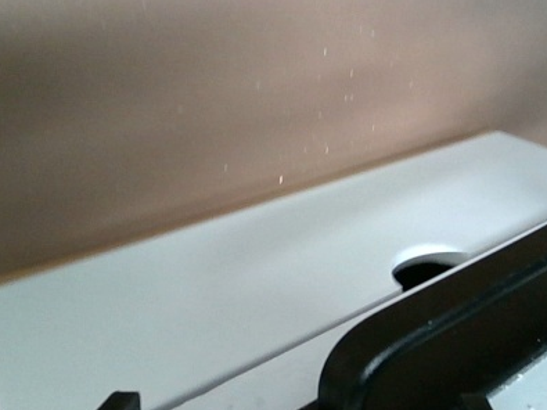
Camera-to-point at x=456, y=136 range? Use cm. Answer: 37.3 centimetres from the camera.
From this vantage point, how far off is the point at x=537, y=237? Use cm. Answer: About 19.1 centimetres from the camera.
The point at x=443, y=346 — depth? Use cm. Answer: Its depth is about 17.9 centimetres.
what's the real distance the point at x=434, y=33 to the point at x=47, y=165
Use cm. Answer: Around 23.1 centimetres, point to point.
